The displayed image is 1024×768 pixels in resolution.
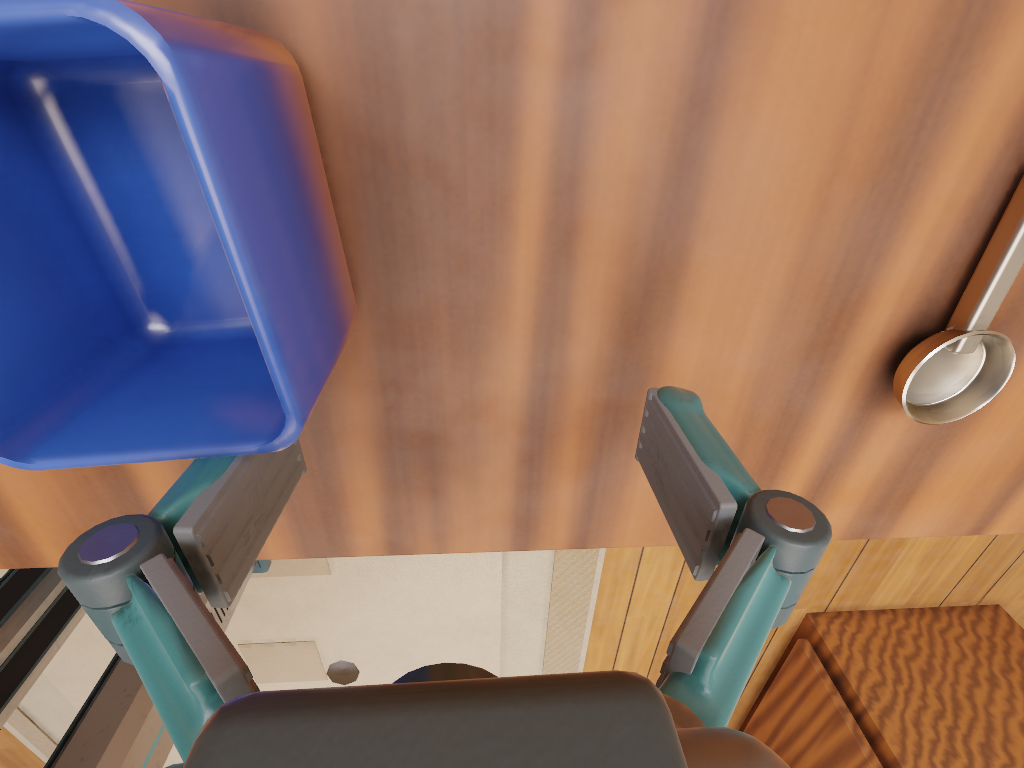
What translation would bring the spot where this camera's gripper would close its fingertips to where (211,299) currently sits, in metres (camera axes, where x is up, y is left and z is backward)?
(0.037, 0.077, -0.007)

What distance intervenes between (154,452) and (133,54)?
0.289 ft

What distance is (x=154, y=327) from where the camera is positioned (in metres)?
0.144

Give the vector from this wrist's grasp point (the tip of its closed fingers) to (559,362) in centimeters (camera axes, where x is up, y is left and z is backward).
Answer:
(1.9, -2.8, -2.9)

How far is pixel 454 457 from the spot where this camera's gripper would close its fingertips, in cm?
5.3

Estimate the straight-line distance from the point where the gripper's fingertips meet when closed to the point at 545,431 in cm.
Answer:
5.1

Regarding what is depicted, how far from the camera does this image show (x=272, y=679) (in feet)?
4.971

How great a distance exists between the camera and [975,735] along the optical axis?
1260 millimetres

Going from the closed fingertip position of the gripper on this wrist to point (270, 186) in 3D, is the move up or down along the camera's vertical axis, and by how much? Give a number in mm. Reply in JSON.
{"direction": "up", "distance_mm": 50}

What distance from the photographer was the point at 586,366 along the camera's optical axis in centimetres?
16.6

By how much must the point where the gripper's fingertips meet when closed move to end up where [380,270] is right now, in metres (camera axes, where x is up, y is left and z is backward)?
(0.046, 0.028, -0.009)

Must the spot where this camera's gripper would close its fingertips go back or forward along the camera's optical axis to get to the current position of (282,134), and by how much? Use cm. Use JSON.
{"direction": "back", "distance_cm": 3.6}

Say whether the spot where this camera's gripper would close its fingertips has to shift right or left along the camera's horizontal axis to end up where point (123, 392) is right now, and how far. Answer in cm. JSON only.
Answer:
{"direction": "left", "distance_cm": 8.7}

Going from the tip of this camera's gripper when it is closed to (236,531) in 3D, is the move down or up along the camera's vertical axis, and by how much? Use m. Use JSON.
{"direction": "down", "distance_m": 0.020}

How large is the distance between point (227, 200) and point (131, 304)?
0.090 m

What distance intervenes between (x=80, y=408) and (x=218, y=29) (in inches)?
3.60

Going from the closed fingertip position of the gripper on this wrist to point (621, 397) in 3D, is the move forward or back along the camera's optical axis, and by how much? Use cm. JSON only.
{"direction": "forward", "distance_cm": 3.9}

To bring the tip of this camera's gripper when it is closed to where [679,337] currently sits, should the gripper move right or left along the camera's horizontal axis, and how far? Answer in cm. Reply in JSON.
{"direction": "right", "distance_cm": 6.8}

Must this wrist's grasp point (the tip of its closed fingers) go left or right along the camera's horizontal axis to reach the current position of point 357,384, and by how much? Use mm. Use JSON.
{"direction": "left", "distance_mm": 41}

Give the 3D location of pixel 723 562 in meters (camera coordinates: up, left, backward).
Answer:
(-0.032, -0.038, -0.086)
